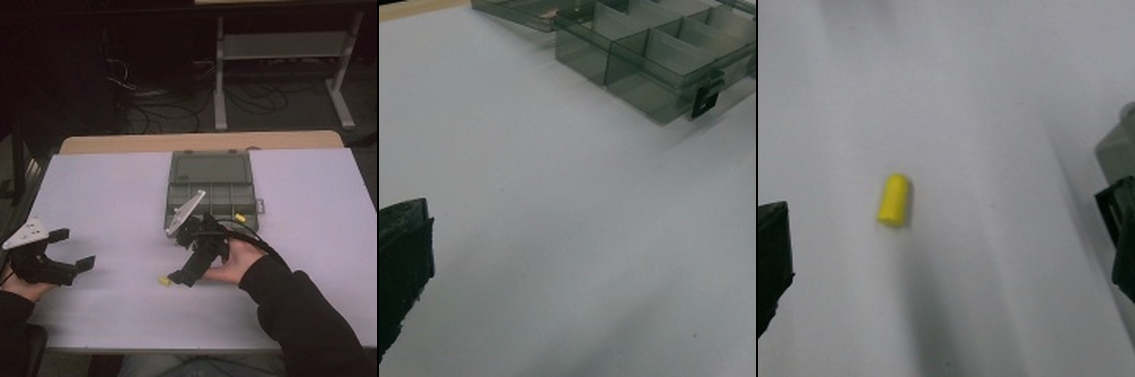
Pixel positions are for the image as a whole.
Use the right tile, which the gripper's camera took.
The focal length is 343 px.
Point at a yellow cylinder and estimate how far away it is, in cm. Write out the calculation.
Pixel: (893, 200)
Edges: (889, 225), (902, 174)
Size in the image = sqrt((902 - 889)^2 + (225 - 174)^2) = 53 px
Physical size: about 2.4 cm
Depth = focal length * physical size / size in the image = 343 * 2.4 / 53 = 15.5 cm
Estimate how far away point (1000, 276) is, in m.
0.15
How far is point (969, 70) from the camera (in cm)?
19.1
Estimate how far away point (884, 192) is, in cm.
16.1
